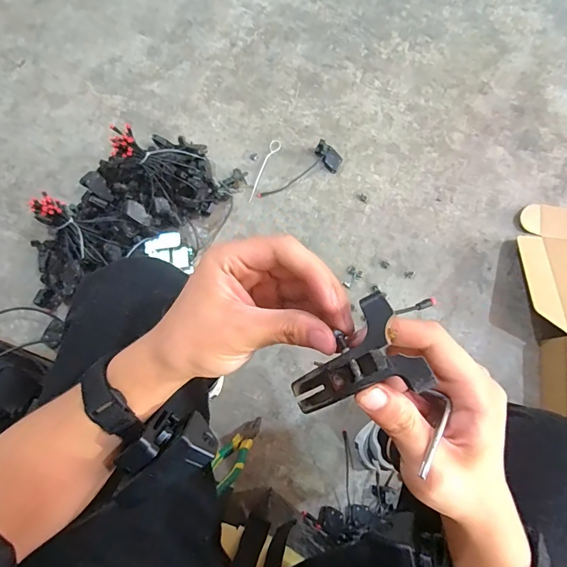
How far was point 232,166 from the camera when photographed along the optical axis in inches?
37.58

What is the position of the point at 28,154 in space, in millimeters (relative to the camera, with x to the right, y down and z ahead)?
(-664, -335, 977)

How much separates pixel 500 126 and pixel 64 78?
3.905 feet

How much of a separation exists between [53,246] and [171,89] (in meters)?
0.523

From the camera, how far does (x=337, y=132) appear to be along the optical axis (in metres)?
0.976

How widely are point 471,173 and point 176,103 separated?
79.1 centimetres

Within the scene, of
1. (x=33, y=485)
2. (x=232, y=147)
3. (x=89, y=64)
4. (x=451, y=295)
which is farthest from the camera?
(x=89, y=64)

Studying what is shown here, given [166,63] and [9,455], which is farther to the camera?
[166,63]

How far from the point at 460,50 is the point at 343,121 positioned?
0.398 m

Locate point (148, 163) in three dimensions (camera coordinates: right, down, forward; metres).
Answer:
(-0.300, -0.267, 0.839)

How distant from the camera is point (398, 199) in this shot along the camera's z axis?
3.038 ft

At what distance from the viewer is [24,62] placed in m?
1.057

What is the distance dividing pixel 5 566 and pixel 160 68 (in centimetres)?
111.9

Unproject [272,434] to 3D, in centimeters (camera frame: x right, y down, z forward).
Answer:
(-2.4, 31.7, 78.8)

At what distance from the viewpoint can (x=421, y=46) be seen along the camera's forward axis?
104.3 cm

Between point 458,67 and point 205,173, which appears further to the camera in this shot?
point 458,67

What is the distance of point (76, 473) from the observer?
0.255 m

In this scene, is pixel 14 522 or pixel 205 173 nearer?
pixel 14 522

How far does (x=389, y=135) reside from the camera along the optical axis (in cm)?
96.9

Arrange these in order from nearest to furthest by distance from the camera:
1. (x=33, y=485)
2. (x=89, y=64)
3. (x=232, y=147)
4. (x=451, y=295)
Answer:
1. (x=33, y=485)
2. (x=451, y=295)
3. (x=232, y=147)
4. (x=89, y=64)

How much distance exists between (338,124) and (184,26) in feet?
1.797

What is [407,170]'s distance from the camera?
94.5 centimetres

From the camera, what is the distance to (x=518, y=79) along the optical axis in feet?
3.306
